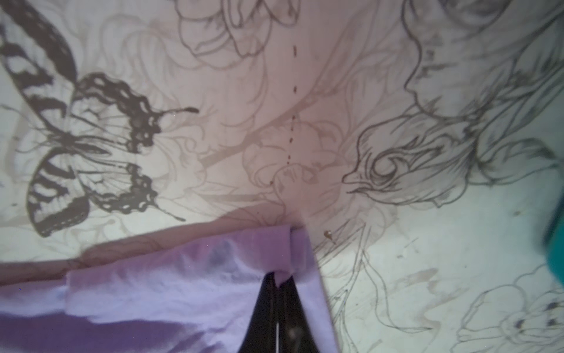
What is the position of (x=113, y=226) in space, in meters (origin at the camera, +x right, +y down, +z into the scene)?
(-0.072, 0.022, 0.087)

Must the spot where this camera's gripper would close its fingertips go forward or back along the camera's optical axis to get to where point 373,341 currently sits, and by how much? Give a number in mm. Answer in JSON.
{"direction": "forward", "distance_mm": 30}

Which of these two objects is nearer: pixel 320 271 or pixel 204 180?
pixel 204 180

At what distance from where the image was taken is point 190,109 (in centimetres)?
6.9

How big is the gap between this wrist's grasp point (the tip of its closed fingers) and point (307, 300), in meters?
0.022

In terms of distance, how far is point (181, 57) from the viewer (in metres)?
0.063

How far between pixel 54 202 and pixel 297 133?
0.103m

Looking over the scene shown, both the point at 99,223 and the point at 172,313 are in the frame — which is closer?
the point at 99,223

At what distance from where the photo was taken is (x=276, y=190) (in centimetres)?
8.2

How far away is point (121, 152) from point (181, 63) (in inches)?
1.55

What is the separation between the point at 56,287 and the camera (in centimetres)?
9.8

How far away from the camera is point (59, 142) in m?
0.072

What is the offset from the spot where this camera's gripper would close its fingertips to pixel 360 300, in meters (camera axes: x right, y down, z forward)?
(0.045, 0.015, 0.015)

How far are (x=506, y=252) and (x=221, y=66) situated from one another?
15.3 centimetres

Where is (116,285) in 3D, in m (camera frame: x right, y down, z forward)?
(-0.076, 0.050, 0.094)

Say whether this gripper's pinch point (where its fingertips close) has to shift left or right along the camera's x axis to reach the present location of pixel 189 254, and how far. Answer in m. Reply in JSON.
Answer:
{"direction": "left", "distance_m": 0.041}

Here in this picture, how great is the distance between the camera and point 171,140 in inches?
2.87

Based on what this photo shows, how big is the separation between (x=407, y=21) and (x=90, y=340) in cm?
20.1

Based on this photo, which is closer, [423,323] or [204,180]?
[204,180]

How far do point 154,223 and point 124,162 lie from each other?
2.7 cm

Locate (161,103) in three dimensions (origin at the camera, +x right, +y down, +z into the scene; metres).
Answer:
(-0.040, -0.022, 0.068)

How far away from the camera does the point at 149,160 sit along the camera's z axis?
7.6 centimetres

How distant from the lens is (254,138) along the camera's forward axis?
0.241 ft

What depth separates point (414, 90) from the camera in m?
0.068

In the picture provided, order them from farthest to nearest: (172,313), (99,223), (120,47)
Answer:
1. (172,313)
2. (99,223)
3. (120,47)

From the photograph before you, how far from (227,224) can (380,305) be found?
97mm

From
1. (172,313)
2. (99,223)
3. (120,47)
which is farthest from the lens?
(172,313)
